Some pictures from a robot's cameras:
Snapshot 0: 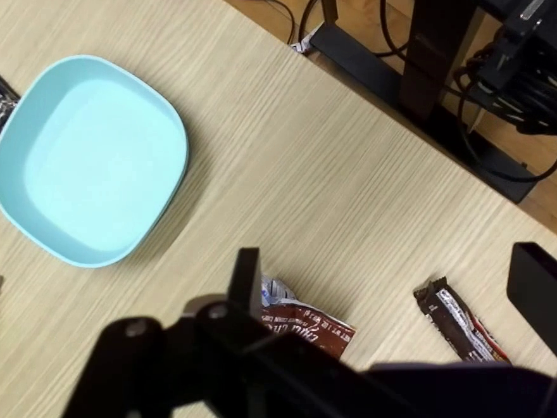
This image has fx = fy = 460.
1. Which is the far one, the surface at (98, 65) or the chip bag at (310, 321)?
Looks like the surface at (98, 65).
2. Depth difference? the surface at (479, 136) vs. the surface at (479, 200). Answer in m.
The gap is 0.616m.
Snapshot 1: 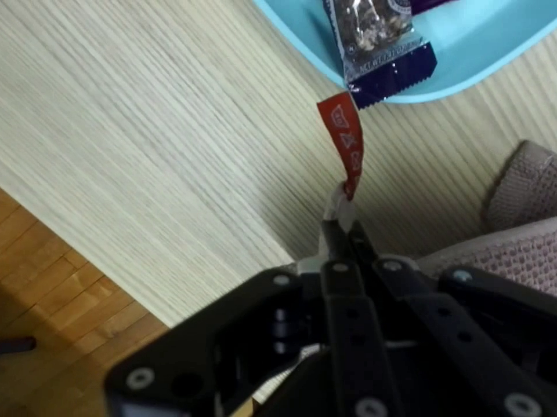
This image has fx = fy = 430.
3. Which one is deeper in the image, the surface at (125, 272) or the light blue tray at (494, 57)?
The surface at (125, 272) is further.
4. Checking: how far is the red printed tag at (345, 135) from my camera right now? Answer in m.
0.171m, roughly.
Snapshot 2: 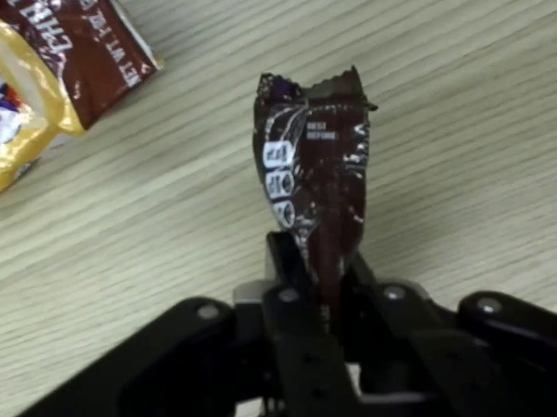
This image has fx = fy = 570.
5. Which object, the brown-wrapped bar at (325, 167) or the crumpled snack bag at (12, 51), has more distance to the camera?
The farther one is the crumpled snack bag.
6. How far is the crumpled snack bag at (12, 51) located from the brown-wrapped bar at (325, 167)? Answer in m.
It's about 0.130m.
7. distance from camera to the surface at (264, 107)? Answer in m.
0.147m or so.
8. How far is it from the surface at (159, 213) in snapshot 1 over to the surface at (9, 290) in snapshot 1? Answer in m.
The distance is about 1.164m.
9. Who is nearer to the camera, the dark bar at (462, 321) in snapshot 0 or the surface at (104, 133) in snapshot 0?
Closer: the dark bar at (462, 321) in snapshot 0
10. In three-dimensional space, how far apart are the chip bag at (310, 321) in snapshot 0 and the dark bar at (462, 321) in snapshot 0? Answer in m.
roughly 0.133m
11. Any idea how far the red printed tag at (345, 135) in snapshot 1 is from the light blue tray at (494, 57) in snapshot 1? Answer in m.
Roughly 0.099m.
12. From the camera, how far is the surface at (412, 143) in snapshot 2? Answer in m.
Depth: 0.241m.
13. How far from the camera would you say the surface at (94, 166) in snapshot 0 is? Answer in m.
It's roughly 0.487m from the lens.
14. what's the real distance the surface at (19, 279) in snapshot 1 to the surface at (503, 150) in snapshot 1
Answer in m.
Around 1.293m, point to point.
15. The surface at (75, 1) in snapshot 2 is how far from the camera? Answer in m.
Looks like 0.198m.
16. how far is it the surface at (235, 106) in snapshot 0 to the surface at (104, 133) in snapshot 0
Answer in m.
My estimate is 0.141m.
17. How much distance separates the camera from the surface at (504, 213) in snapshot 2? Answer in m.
Close to 0.243m.
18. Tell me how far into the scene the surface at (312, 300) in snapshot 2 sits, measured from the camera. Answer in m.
Roughly 0.131m from the viewpoint.
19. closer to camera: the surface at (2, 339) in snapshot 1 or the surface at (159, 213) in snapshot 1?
The surface at (159, 213) in snapshot 1 is closest.
